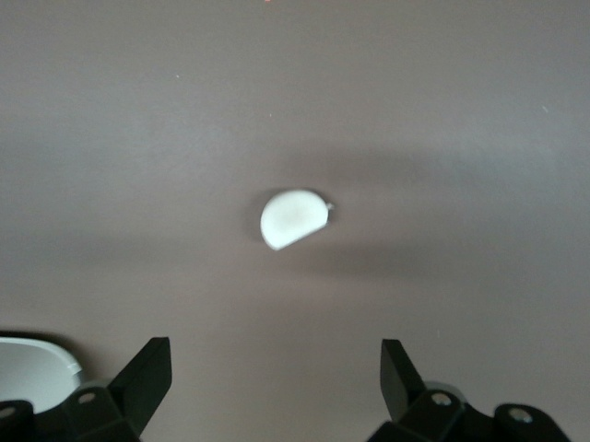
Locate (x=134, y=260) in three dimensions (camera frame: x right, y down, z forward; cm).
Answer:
(-16.2, 3.5, 35.1)

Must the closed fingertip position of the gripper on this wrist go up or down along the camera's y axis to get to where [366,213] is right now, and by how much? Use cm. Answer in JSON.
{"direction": "up", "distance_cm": 7.4}

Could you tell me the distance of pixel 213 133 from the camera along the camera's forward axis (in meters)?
0.330

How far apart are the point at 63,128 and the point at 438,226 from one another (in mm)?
367

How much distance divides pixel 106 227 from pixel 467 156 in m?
0.356

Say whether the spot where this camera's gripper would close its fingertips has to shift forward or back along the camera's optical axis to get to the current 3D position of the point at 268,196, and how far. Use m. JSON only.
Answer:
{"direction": "forward", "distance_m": 0.180}

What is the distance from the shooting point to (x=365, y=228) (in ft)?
1.158

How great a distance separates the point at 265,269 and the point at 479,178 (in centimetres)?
22.8

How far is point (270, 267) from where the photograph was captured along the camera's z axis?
0.358m

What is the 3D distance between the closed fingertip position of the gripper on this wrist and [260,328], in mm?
212

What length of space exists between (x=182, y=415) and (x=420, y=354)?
0.876ft

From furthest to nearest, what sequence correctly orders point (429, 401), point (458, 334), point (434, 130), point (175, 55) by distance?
point (458, 334) → point (434, 130) → point (175, 55) → point (429, 401)

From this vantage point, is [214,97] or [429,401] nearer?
[429,401]

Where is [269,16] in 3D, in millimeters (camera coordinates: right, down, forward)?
(-25, -184, 312)

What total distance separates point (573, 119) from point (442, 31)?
0.502ft

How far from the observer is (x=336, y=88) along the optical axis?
32.6cm

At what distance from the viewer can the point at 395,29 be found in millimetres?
318

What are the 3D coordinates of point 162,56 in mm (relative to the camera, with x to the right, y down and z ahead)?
(-120, -150, 316)

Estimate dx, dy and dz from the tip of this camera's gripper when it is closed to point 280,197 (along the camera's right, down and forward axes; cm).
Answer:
(-0.5, -8.7, 15.5)

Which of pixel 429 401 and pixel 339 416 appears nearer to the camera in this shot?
pixel 429 401

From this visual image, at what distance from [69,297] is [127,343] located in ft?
0.243

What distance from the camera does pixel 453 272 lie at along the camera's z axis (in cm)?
36.5

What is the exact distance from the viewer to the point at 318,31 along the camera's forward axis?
12.44 inches

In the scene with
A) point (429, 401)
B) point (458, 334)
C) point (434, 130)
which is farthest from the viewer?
point (458, 334)

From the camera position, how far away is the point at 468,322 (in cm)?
37.6

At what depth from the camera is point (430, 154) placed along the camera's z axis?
34.0 centimetres

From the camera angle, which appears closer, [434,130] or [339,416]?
[434,130]
